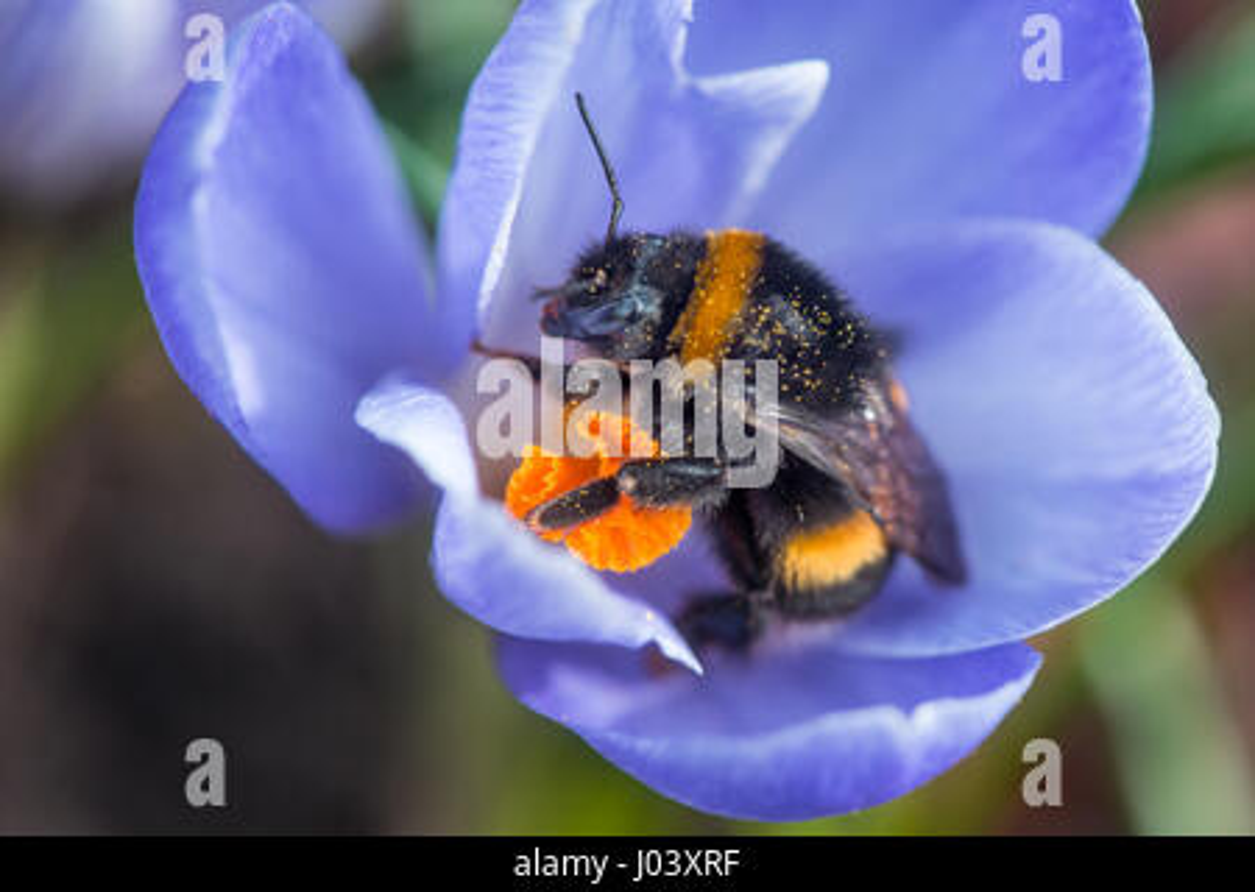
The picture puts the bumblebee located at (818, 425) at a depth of 11.8 cm.
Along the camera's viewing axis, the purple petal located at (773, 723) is 12.6 cm out.
